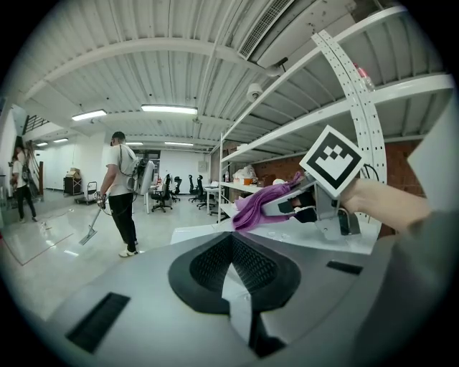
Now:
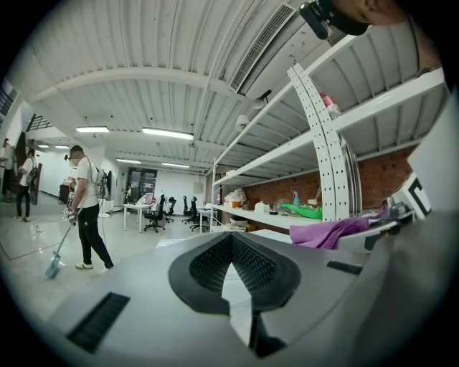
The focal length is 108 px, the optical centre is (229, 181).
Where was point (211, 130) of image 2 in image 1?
[216, 103]
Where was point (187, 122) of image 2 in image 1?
[190, 95]
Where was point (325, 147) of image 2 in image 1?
[363, 119]
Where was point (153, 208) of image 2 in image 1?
[159, 189]
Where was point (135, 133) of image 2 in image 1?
[134, 113]
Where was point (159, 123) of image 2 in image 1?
[159, 99]
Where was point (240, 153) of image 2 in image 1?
[251, 126]
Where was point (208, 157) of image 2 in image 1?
[212, 134]
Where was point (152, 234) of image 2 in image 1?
[160, 215]
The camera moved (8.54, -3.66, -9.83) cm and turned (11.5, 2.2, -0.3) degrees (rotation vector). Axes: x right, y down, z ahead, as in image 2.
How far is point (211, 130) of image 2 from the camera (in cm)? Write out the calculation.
Match in image 1: (216, 103)
Lens distortion: too large to triangulate
Estimated depth ≈ 281.7 cm
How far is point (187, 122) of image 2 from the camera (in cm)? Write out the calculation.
Match in image 1: (190, 95)
Lens distortion: too large to triangulate
Estimated depth ≈ 239.6 cm
